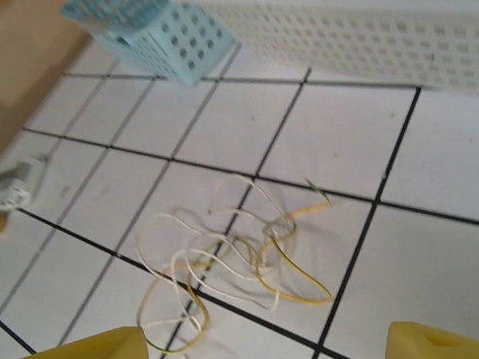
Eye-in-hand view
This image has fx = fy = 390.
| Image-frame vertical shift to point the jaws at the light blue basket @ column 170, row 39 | Up. |
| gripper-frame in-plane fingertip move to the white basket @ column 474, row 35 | 109 mm right, 61 mm up. |
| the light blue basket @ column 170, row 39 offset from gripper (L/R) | 84 mm left. |
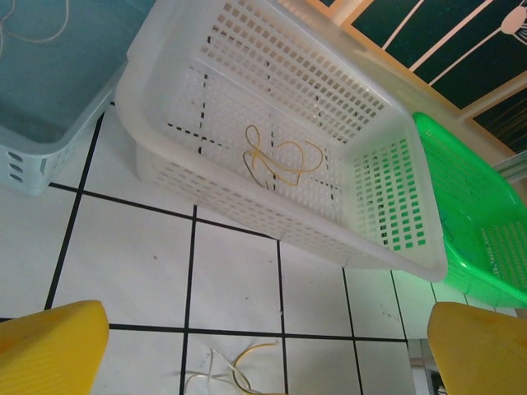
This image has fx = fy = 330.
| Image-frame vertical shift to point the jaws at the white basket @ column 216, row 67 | Up. |
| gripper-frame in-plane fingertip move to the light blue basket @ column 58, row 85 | 182 mm left, 36 mm up. |
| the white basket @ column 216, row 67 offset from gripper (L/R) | 60 mm left. |
